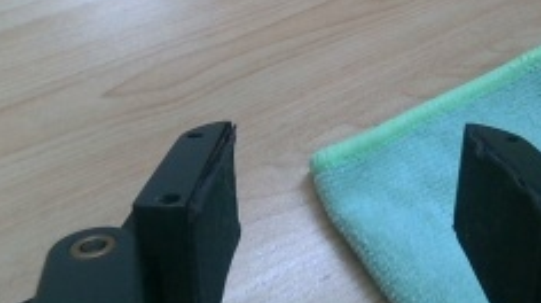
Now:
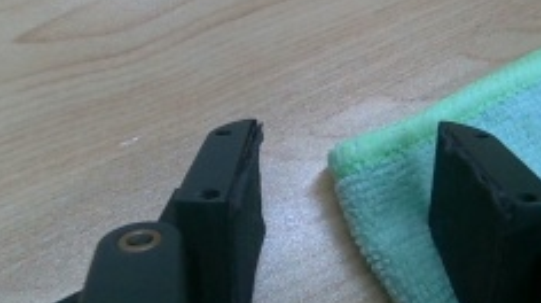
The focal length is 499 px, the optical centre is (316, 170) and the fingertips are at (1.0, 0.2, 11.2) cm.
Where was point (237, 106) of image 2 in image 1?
[248, 133]
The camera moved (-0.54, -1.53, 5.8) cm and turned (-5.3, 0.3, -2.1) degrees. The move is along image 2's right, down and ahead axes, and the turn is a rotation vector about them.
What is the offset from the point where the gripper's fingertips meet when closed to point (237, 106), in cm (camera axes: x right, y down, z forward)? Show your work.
Match in image 1: (248, 133)
Lens distortion: small
Corrected for the turn = (248, 133) rotated by (5.3, -0.3, 2.1) degrees = (247, 84)
Disparity in y = 84 - 106 = -22 px
Pixels from centre = 84 - 170 = -86 px
Depth = (focal length × move down - pixels from centre × move ahead) / disparity = (499 × (-1.53) - (-86) × 5.8) / (-22) = (-763.47 - (-498.8)) / (-22) = -264.67 / (-22) = 12.0 cm
Right of the camera = (x - centre x) × depth / focal length = (237 - 316) × 12.0 / 499 = -1.9 cm
Down from the camera = (y - centre y) × depth / focal length = (106 - 170) × 12.0 / 499 = -1.5 cm
Offset = (right, down, depth) - fingertips = (-1.9, -1.5, 12.0) - (1.0, 0.2, 11.2) = (-2.9, -1.7, 0.8) cm
Between the fingers? maybe
